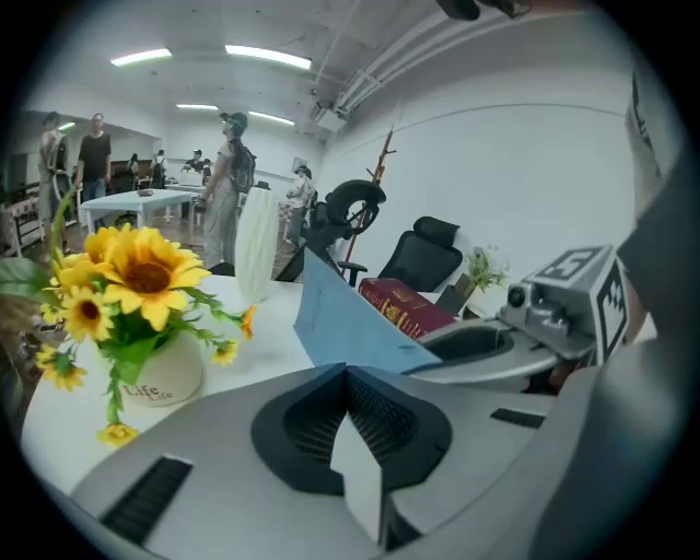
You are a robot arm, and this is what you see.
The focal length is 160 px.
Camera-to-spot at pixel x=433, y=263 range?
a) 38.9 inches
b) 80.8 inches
a
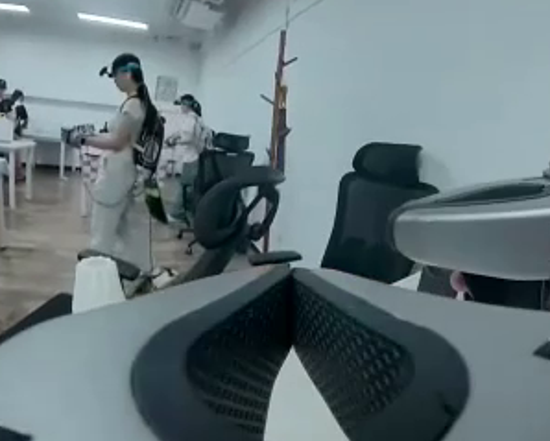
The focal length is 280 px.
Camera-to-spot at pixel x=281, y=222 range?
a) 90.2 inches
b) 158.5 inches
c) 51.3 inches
a
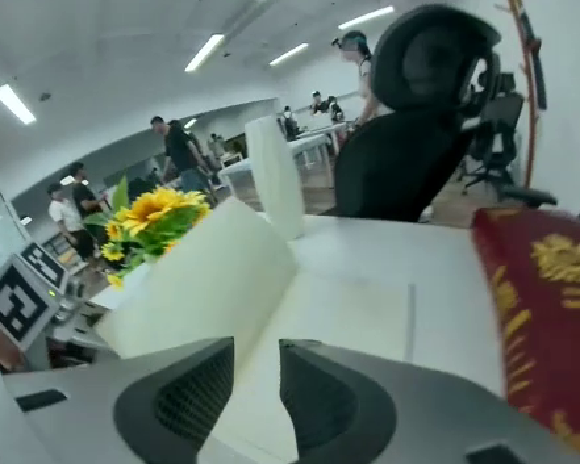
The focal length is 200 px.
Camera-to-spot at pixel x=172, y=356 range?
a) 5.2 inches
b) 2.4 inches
b
